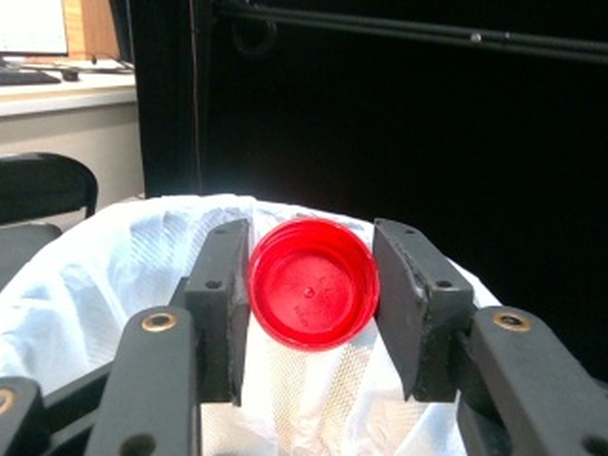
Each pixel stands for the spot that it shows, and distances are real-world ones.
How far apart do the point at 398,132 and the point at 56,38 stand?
130.9 cm

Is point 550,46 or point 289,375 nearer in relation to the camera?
point 289,375

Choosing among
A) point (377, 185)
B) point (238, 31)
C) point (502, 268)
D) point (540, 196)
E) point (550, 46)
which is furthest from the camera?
point (238, 31)

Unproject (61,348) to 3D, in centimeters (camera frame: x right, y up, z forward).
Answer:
(-10.7, -5.4, 17.3)

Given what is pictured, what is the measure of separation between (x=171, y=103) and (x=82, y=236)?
125.4cm

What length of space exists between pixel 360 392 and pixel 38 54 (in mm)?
1714

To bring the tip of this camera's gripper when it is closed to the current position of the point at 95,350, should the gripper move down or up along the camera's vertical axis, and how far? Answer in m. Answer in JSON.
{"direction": "down", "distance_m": 0.056}

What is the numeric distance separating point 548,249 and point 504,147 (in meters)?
0.282

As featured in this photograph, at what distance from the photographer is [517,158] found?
1059 mm

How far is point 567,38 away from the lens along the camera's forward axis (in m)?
0.938

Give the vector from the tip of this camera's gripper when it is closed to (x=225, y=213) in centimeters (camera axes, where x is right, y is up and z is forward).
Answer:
(-5.5, 1.6, 16.2)

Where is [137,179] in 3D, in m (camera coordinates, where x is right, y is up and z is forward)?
(-0.716, 0.209, 1.716)

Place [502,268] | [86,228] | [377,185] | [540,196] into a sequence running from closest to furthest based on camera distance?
[86,228]
[540,196]
[502,268]
[377,185]

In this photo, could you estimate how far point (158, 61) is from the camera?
4.088 feet

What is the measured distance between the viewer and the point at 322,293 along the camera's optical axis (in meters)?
0.106

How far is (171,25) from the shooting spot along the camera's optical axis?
1.232 metres

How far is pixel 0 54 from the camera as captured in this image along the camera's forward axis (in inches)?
52.72

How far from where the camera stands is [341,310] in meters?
0.103

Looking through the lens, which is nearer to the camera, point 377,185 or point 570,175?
point 570,175

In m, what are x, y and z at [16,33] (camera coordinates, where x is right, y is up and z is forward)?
(-1.010, 0.685, 1.352)

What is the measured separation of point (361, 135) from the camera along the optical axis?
4.120ft

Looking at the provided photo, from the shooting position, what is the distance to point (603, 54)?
91.2 cm

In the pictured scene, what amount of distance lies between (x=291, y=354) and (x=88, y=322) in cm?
16.5

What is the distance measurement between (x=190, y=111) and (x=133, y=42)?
0.289 metres

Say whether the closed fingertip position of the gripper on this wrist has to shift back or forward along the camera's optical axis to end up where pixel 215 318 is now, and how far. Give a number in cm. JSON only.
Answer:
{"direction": "back", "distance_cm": 4.0}

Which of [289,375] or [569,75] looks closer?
[289,375]

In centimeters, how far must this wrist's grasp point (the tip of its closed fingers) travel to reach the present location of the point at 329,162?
125.1
